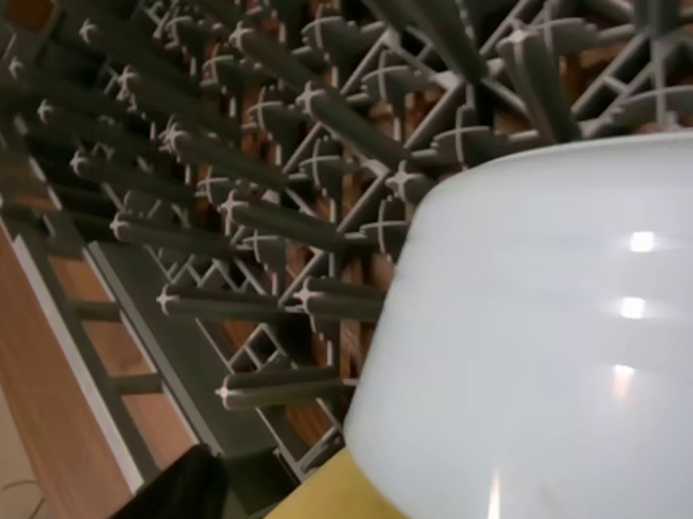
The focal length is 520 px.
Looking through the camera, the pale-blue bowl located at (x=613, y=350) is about 6.9 cm away.
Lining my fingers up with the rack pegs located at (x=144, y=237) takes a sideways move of 9.4 cm to the left.
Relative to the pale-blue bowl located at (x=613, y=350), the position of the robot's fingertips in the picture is lower.
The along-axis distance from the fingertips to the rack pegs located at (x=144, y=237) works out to 16.9 cm.
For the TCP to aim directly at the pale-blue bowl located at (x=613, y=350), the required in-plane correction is 3.8 cm to the right and 3.4 cm up.
